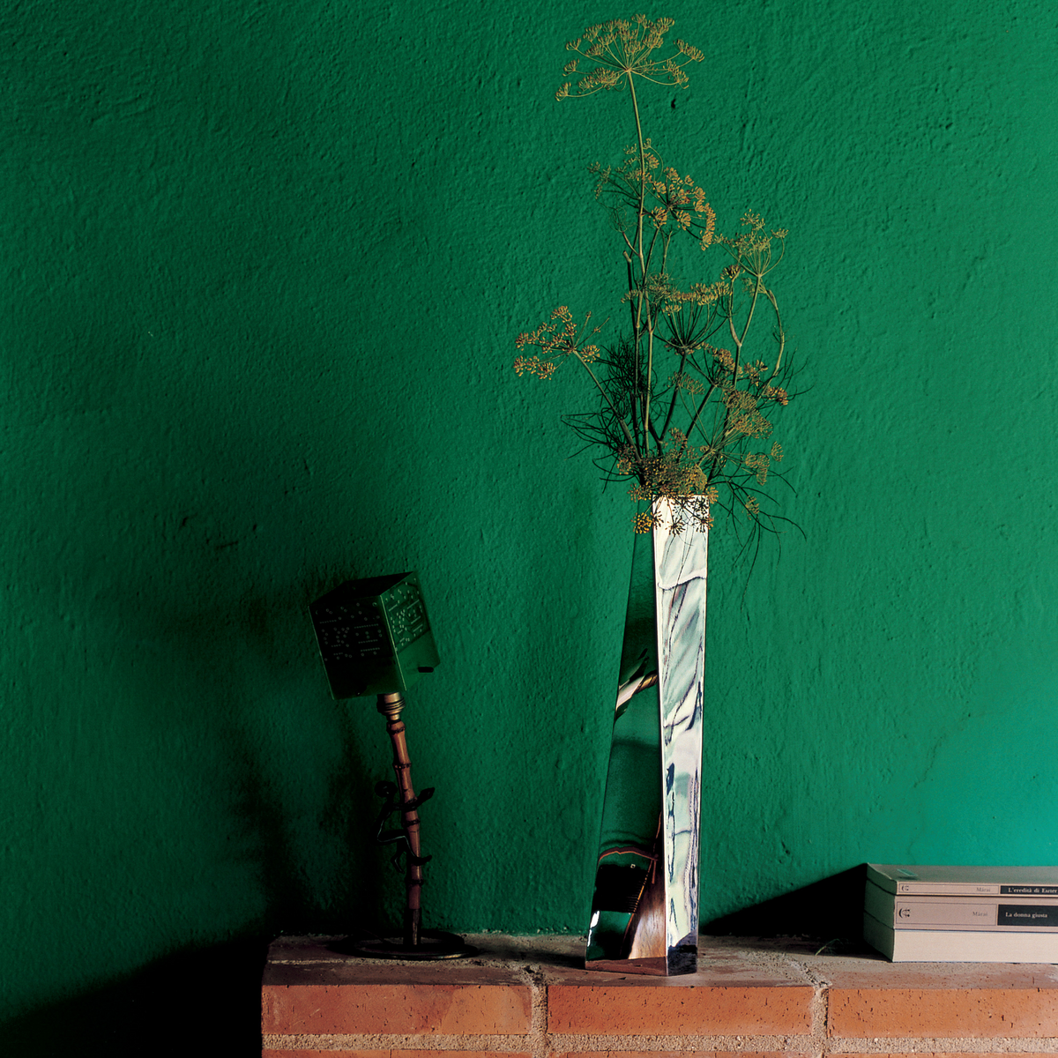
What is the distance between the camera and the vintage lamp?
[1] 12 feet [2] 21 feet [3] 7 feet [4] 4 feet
4
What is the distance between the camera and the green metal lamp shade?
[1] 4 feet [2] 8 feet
1
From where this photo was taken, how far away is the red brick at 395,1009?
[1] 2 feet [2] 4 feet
2
